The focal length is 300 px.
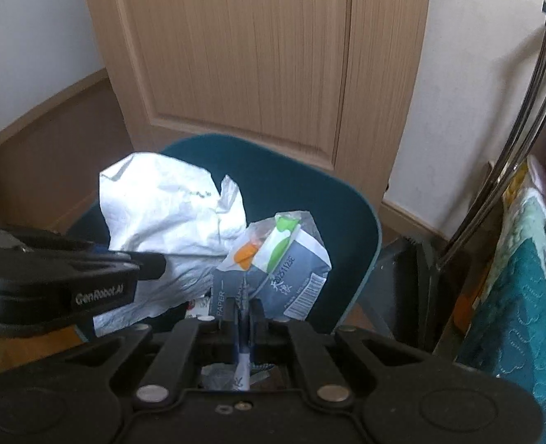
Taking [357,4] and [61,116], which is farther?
[61,116]

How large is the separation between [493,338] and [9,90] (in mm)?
2111

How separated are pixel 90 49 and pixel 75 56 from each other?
11.0 centimetres

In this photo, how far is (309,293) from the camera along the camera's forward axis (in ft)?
0.481

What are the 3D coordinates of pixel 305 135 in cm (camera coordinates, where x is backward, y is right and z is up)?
(-63.9, 7.1, 18.4)

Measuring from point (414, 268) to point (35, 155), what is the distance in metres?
1.600

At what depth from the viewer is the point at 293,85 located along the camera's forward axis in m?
0.560

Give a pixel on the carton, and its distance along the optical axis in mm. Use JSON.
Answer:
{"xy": [275, 271], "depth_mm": 142}

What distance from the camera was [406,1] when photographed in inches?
13.54

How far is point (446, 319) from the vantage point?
0.559 m

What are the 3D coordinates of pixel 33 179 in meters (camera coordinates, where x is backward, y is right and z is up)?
(-1.016, -1.017, 0.196)

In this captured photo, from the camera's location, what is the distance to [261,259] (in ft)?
0.476

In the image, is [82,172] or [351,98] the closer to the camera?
[351,98]

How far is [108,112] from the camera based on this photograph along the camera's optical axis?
1.302 meters

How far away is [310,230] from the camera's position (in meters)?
0.149

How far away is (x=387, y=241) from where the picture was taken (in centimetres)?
76.2

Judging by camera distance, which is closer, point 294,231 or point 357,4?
point 294,231

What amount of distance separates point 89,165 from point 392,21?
1124 mm
